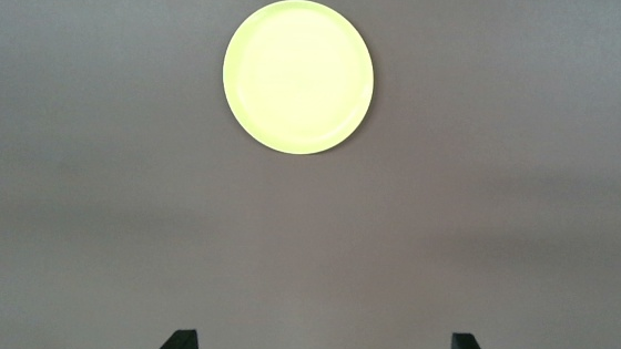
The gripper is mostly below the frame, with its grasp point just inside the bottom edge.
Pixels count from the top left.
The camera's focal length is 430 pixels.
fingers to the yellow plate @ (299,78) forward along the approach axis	39.6cm
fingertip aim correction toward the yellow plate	5.8cm left, 15.3cm up
